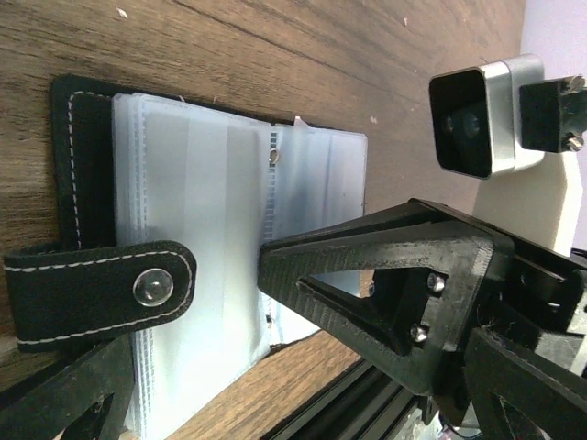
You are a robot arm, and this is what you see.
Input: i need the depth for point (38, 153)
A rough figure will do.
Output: 9 cm.
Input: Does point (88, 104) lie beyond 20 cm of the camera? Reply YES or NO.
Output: NO.
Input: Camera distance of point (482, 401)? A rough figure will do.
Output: 9 cm.
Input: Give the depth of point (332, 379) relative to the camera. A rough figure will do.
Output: 22 cm.
